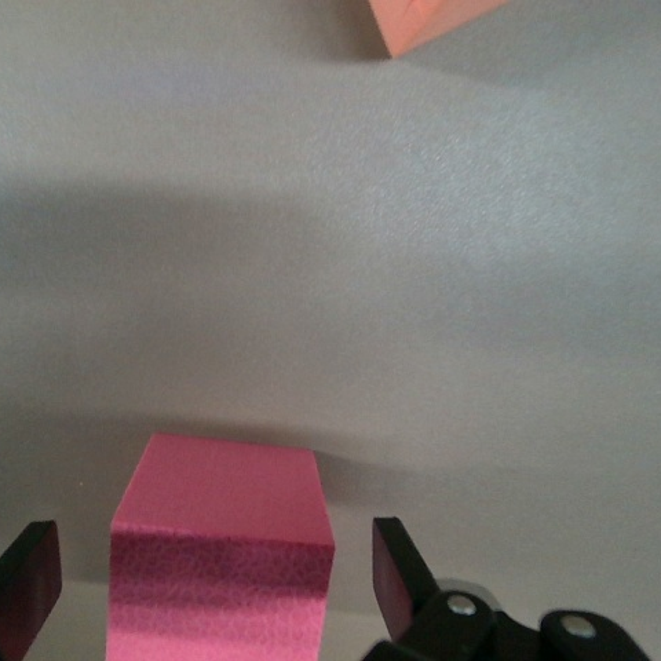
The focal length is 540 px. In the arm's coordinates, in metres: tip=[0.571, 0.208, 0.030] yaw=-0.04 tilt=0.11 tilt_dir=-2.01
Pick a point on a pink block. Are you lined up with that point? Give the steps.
Pink block: pixel (223, 544)
Spot straight below the gripper: (217, 526)
Gap right in the image ≈ 0.004 m
Gap up in the image ≈ 0.010 m, ignoring height (the point only appears below the landing spot because of the viewpoint)
Image right, in the arm's axes = (cos(yaw), sin(yaw)) = (cos(-0.04), sin(-0.04)) = (0.999, -0.040)
Image up, in the arm's axes = (-sin(yaw), cos(yaw)) = (0.040, 0.999)
Move = gap right * image right + gap up * image up = 0.004 * (0.999, -0.040) + 0.010 * (0.040, 0.999) = (0.004, 0.010) m
Target = tip + move = (0.571, 0.208) + (0.004, 0.010) = (0.575, 0.218) m
Distance to move = sqrt(0.004^2 + 0.010^2) = 0.011 m
Lined up (within 0.02 m)? 0.011 < 0.02, so yes
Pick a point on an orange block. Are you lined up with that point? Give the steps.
Orange block: pixel (409, 24)
Spot straight below the gripper: (217, 526)
Gap right in the image ≈ 0.052 m
Gap up in the image ≈ 0.141 m
Image right, in the arm's axes = (cos(yaw), sin(yaw)) = (cos(-0.04), sin(-0.04)) = (0.999, -0.040)
Image up, in the arm's axes = (-sin(yaw), cos(yaw)) = (0.040, 0.999)
Move = gap right * image right + gap up * image up = 0.052 * (0.999, -0.040) + 0.141 * (0.040, 0.999) = (0.058, 0.139) m
Target = tip + move = (0.571, 0.208) + (0.058, 0.139) = (0.629, 0.347) m
Distance to move = sqrt(0.058^2 + 0.139^2) = 0.151 m
Lined up (within 0.02 m)? 0.151 >= 0.02, so no
